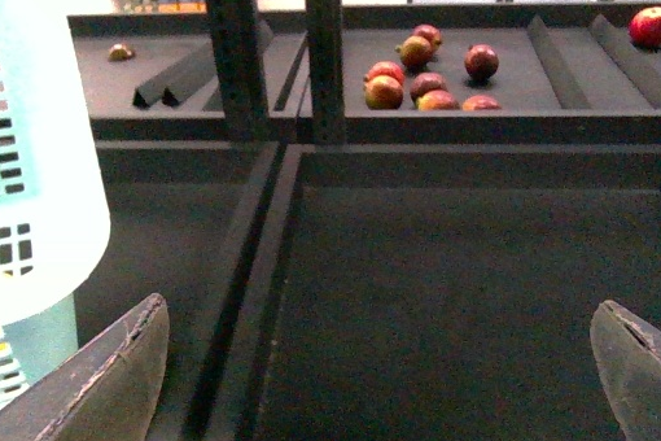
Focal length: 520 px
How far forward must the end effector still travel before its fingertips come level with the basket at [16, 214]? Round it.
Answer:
26 centimeters.
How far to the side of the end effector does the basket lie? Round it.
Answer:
Left: 26 centimeters.
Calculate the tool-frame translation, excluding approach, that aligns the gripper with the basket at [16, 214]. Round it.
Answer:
Left: 26 centimeters, down: 14 centimeters.
